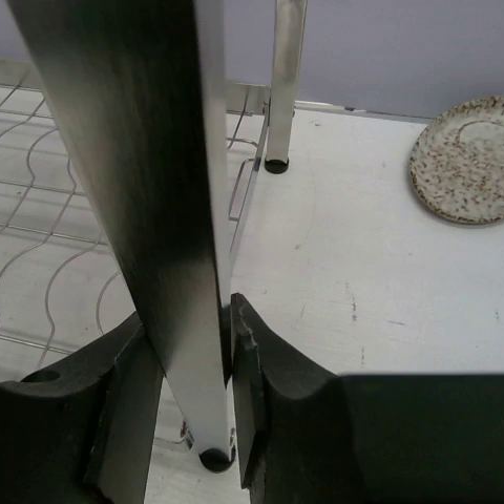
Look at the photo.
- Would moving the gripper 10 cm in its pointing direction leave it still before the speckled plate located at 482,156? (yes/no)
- yes
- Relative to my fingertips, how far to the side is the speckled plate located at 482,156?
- Approximately 25.9 cm right.
